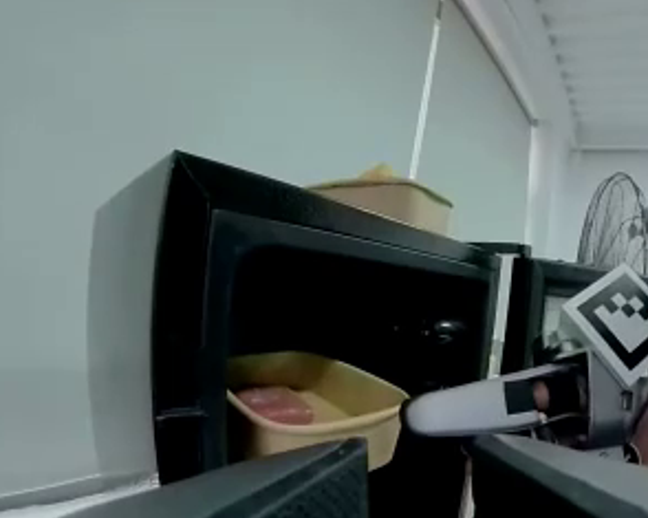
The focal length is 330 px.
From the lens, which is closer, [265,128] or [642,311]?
[642,311]

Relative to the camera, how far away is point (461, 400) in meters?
0.169

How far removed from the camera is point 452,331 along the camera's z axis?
36.8 cm

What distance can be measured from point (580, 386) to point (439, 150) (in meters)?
1.533

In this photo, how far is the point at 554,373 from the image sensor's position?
0.156 meters

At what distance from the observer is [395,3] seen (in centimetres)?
117.1

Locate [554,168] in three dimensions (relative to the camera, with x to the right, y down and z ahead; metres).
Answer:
(1.938, -0.831, 2.366)

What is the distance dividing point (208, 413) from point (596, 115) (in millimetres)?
3747

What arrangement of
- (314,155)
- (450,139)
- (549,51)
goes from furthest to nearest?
1. (549,51)
2. (450,139)
3. (314,155)

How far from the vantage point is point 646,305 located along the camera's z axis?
0.145 m

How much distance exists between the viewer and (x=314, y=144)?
3.353 feet

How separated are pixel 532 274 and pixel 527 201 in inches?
102.42

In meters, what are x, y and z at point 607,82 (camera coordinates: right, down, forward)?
(2.217, -1.547, 1.917)

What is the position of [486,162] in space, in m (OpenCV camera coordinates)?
(0.970, -0.622, 1.844)

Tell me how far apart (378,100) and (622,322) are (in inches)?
47.86

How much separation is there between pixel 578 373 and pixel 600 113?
356.4cm

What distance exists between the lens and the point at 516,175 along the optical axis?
2.224m

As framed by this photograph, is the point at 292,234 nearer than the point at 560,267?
Yes

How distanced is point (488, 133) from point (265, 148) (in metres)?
1.549

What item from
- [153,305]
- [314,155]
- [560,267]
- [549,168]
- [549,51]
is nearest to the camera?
[153,305]

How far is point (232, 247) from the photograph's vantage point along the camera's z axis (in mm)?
154

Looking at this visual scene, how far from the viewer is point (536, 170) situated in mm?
2381

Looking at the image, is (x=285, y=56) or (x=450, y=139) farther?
(x=450, y=139)
